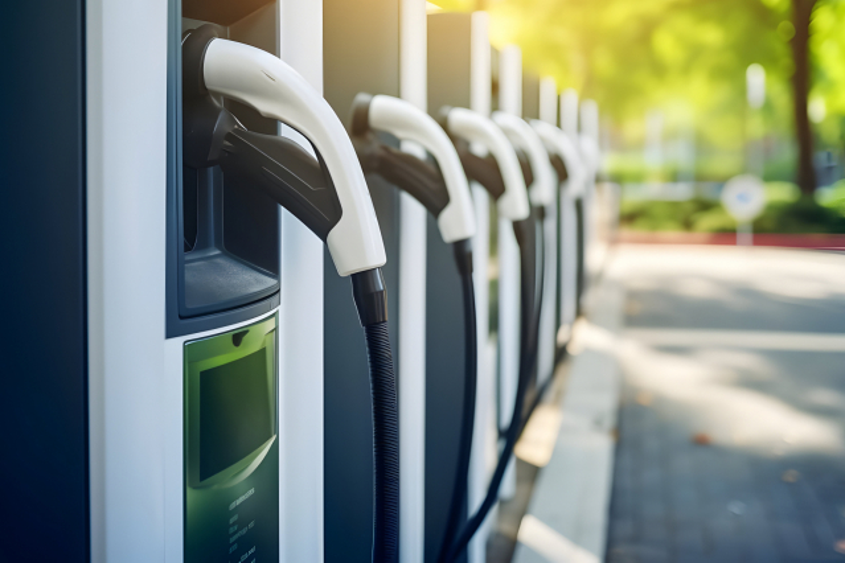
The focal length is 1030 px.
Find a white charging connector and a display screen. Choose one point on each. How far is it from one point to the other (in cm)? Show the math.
White charging connector: pixel (318, 128), depth ≈ 94.2 cm
Display screen: pixel (233, 411), depth ≈ 98.2 cm
Offset in the image plane ≈ 28.0 cm
Depth offset = 98.2 − 94.2 = 4.0 cm
Straight-line distance = √(offset in the image plane² + depth offset²) = √(28.0² + 4.0²) = 28.3 cm
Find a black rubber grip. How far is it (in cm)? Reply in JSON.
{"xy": [283, 176], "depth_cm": 97.6}
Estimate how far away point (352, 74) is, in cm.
131.5
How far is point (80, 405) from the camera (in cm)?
88.5
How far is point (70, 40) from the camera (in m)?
0.86
